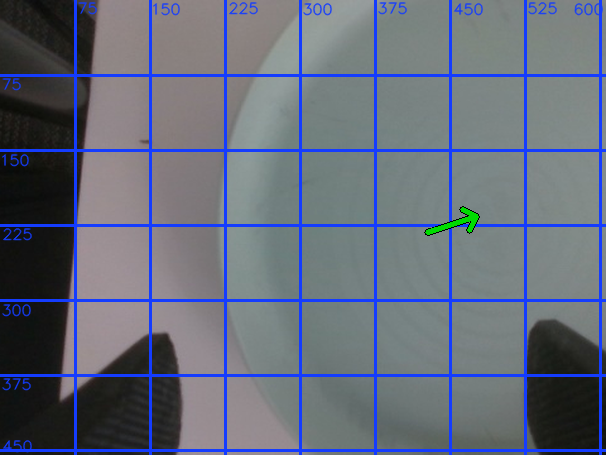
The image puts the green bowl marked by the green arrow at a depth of 193 mm.
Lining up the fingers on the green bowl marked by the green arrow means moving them 43 mm to the right and 3 mm up.
